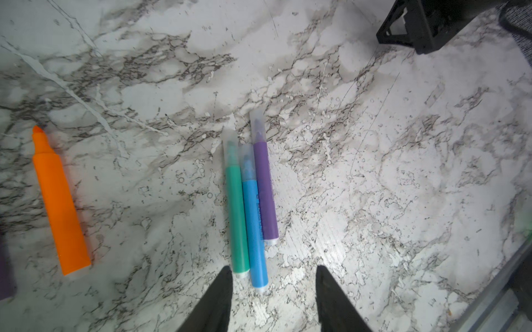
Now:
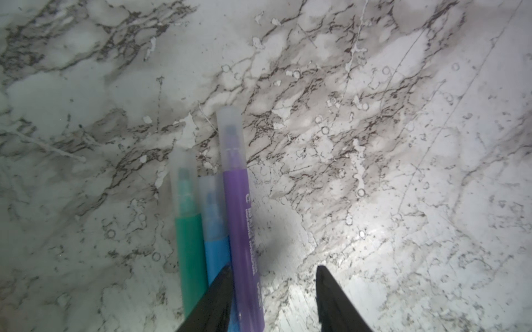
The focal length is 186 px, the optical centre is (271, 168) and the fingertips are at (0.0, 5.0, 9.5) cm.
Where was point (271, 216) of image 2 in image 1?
[280, 173]
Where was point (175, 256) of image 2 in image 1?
[222, 195]
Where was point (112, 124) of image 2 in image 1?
[186, 115]
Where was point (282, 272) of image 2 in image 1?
[287, 207]
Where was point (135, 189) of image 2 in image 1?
[198, 153]
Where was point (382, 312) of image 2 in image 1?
[346, 233]
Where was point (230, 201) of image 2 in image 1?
[259, 159]
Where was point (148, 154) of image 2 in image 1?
[207, 133]
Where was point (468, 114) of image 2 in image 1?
[380, 124]
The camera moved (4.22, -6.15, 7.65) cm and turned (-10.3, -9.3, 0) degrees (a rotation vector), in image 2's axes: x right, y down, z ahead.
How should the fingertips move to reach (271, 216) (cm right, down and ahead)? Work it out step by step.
Match in image 1: (280, 173)
Lens distortion: small
Corrected for the turn = (280, 173) rotated by (10.3, 9.3, 0) degrees = (311, 139)
Shift in y = 139 - 216 = -77 px
Pixels from centre = 139 - 168 = -29 px
Depth = (focal length * move down - pixels from centre * move ahead) / shift = (186 * (-6.15) - (-29) * 7.65) / (-77) = (-1143.9 - (-221.85)) / (-77) = -922.05 / (-77) = 12.0 cm
Right of the camera ≈ 0.0 cm
Down from the camera ≈ 2.9 cm
From the fingertips = (right, down, depth) - fingertips = (0.0, 2.9, 12.0) - (0.0, 5.0, 9.5) = (0.0, -2.1, 2.5) cm
Is that point where the fingertips would close? no
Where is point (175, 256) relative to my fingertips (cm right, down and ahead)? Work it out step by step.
Match in image 1: (222, 195)
Lens distortion: small
Corrected for the turn = (222, 195) rotated by (10.3, 9.3, 0) degrees = (254, 161)
Shift in y = 161 - 256 = -95 px
Pixels from centre = 161 - 168 = -7 px
Depth = (focal length * move down - pixels from centre * move ahead) / shift = (186 * (-6.15) - (-7) * 7.65) / (-95) = (-1143.9 - (-53.55)) / (-95) = -1090.35 / (-95) = 11.5 cm
Right of the camera ≈ -6.0 cm
Down from the camera ≈ 5.1 cm
From the fingertips = (right, down, depth) - fingertips = (-6.0, 5.1, 11.5) - (0.0, 5.0, 9.5) = (-6.0, 0.1, 2.0) cm
Is that point where the fingertips would close? no
